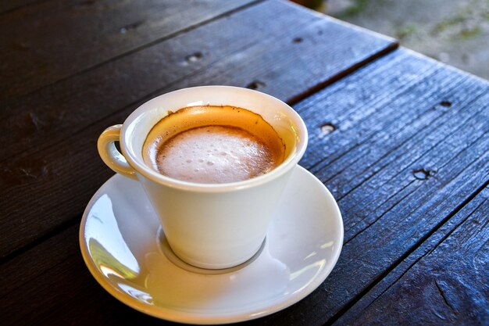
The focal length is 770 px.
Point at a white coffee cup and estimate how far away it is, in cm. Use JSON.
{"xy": [208, 205], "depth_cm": 30.8}
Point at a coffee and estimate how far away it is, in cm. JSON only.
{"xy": [213, 145], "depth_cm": 35.6}
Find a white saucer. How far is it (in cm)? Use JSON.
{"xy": [199, 292], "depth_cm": 32.1}
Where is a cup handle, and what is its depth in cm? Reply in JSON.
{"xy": [113, 152], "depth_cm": 34.8}
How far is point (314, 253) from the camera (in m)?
0.337
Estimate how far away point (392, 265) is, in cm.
34.6
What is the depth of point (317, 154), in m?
0.418
